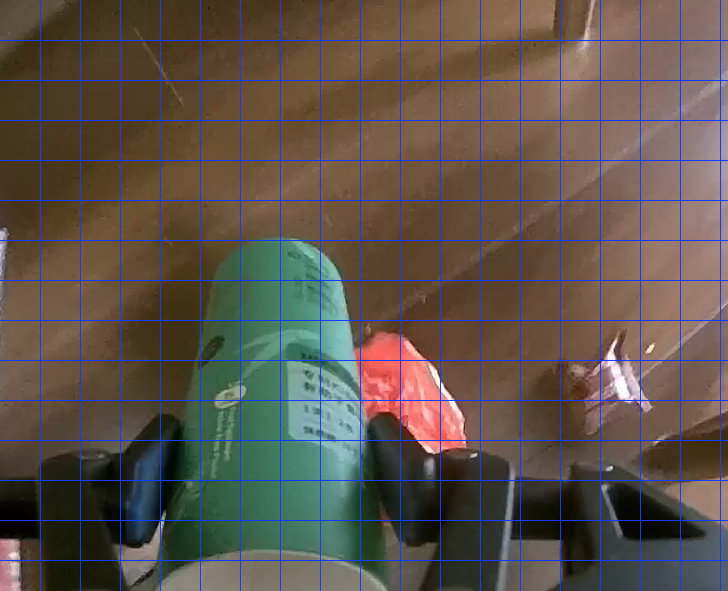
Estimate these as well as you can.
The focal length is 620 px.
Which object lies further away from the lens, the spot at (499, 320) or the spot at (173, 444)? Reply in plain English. The farther one is the spot at (499, 320).
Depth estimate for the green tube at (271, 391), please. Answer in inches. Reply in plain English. Somewhere near 4.4 in.
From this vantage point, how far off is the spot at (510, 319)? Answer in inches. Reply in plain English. Looks like 17.6 in.
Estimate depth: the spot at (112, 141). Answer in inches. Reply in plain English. Depth: 22.4 in.
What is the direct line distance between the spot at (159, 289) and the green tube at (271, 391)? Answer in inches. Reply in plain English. About 17.0 in.
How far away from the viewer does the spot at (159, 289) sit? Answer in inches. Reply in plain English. It's about 20.1 in away.
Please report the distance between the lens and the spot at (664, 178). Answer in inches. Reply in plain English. Looks like 17.9 in.
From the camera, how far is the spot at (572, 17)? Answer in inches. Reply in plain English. Estimated at 18.4 in.
